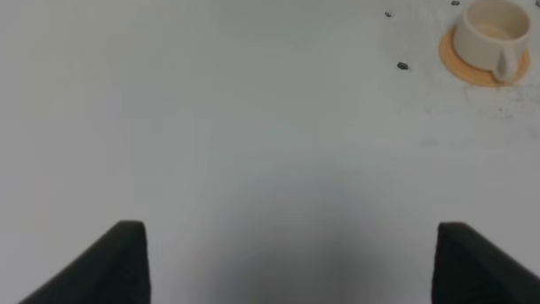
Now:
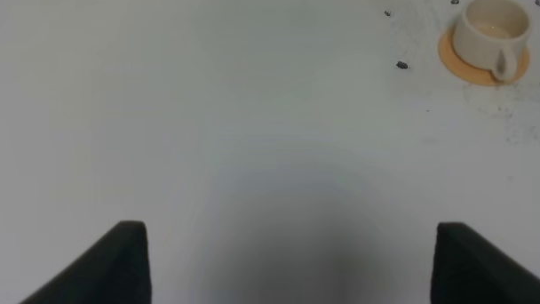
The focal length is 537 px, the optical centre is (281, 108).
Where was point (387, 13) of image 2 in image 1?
[388, 14]
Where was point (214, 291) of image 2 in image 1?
[214, 291]
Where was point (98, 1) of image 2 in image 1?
[98, 1]
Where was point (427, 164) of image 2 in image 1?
[428, 164]
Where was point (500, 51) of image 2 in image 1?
[501, 52]
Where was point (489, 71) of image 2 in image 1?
[490, 72]
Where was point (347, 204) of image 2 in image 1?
[348, 204]
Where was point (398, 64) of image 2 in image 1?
[398, 65]
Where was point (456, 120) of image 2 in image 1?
[456, 121]
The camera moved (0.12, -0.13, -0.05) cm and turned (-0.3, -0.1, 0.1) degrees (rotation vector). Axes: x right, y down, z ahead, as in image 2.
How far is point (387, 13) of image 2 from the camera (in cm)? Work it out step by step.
In image 1: (388, 14)
Lens distortion: small
Without the rotation = (388, 14) rotated by (0.3, 0.1, -0.1) degrees = (389, 11)
Disparity in x = 389 - 387 = 2 px, too small to triangulate
Depth: about 48.3 cm
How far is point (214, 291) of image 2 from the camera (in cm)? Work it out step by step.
In image 1: (214, 291)
Lens distortion: small
Without the rotation = (214, 291) rotated by (0.3, 0.1, -0.1) degrees = (215, 288)
Disparity in y = 288 - 291 = -3 px, too small to triangulate
Depth: about 34.1 cm
